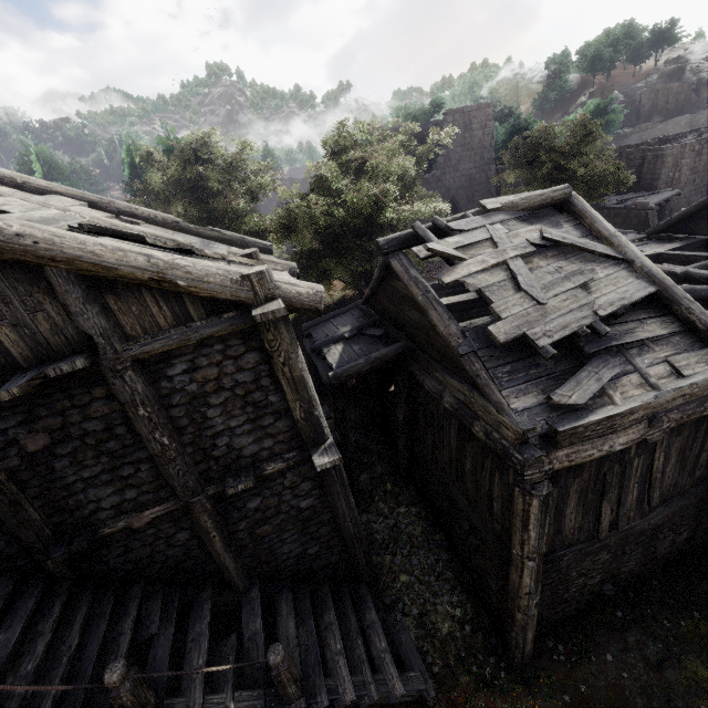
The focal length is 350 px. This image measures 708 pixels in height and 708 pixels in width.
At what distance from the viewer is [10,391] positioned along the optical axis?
14.9 feet

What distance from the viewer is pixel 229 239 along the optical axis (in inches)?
371

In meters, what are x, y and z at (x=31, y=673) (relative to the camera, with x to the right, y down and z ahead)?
(-4.53, 4.48, 4.97)

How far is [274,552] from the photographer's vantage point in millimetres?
7590

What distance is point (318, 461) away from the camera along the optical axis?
20.9 ft

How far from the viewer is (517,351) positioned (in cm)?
680

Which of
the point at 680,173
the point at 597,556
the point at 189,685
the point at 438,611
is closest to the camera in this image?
the point at 189,685

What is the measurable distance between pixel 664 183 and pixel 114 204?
3578cm

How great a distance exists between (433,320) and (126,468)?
6.32m

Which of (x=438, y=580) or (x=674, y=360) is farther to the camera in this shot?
(x=438, y=580)

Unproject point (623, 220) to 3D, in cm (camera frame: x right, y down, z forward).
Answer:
(1579, -781, 2075)

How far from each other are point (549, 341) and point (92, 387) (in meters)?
7.52

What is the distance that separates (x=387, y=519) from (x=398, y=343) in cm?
519

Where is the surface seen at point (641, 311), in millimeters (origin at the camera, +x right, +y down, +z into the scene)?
(6025, -894, 7430)

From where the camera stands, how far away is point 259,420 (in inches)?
253

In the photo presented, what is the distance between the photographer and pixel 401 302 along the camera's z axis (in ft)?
30.7

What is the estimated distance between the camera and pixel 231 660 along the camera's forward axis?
6.25 m

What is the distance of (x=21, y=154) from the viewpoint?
3716 cm

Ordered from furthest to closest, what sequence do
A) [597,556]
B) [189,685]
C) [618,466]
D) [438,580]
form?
[438,580], [597,556], [618,466], [189,685]

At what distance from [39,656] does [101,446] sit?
301 centimetres

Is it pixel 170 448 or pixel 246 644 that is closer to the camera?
pixel 170 448

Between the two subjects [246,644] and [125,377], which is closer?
[125,377]

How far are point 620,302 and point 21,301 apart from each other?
395 inches
